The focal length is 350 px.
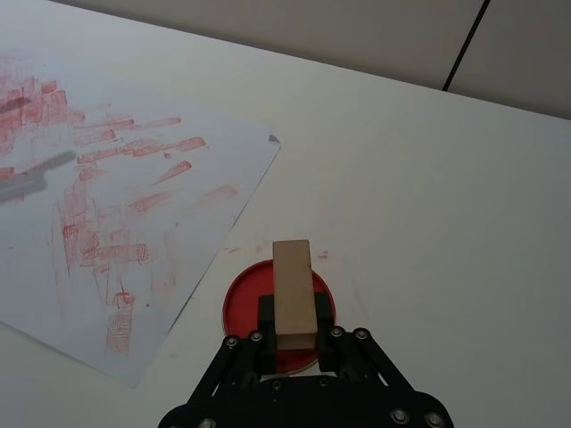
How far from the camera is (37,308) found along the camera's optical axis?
21.5 cm

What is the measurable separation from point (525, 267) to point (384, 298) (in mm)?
110

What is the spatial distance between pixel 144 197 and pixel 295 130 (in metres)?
0.14

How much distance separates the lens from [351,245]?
25.1 centimetres

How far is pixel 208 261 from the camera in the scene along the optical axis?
0.24m

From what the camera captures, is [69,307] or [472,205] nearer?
[69,307]

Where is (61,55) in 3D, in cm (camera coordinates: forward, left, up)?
(33.6, 21.9, 15.4)

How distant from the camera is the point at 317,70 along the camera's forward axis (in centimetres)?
35.2

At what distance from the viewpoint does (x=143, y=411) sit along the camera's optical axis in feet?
0.62

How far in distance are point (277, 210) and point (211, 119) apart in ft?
0.35

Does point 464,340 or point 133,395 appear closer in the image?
point 133,395

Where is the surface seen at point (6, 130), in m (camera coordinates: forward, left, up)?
(0.284, 0.230, 0.068)

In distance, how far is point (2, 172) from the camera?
0.26 m

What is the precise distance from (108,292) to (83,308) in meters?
0.02

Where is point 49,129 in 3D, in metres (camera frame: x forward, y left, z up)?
(0.287, 0.197, 0.070)

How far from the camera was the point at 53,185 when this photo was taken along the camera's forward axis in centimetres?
26.0

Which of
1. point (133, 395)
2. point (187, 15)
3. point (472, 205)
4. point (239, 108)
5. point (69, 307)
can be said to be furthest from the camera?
point (187, 15)

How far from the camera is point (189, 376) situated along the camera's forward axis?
19.8cm

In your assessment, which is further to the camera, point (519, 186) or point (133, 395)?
point (519, 186)

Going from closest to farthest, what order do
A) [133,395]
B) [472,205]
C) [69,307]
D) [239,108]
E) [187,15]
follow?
[133,395]
[69,307]
[472,205]
[239,108]
[187,15]

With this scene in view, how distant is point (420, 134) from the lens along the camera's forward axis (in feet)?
1.02

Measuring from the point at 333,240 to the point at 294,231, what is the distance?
0.093 feet

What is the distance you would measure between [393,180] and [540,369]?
157 millimetres
